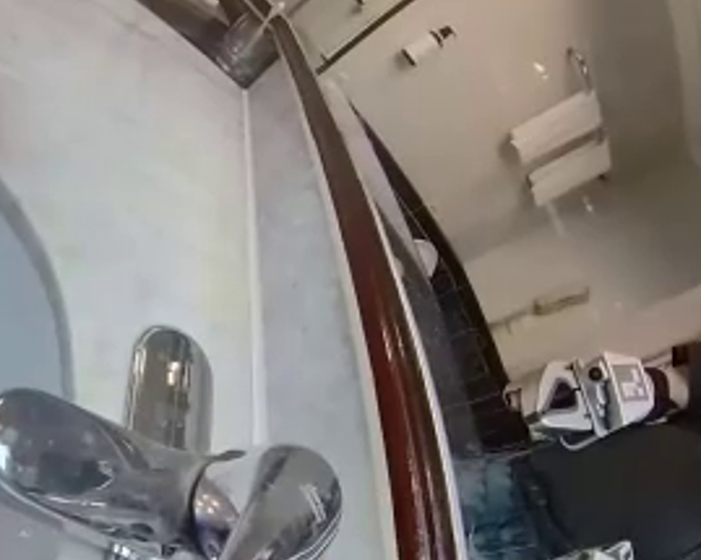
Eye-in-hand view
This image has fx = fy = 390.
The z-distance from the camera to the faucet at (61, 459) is 7.6 cm.
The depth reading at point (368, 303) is 30.4 cm.
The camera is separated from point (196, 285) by 31.3 cm.
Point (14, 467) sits 6.2 cm from the camera.
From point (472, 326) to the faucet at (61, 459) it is 189.8 cm.
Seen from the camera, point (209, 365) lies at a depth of 27.2 cm.
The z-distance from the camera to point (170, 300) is 27.7 cm.
